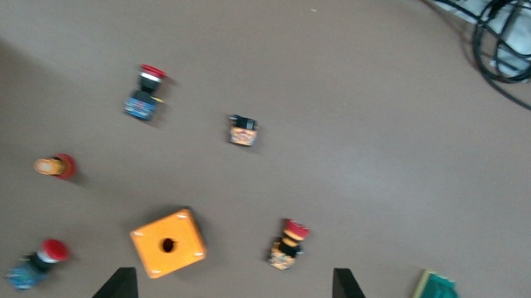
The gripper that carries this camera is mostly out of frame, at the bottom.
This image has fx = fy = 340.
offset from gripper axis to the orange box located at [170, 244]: Left: 12cm and down: 8cm.
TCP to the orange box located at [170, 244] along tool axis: 31cm.
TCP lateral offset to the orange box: Left: 12cm.
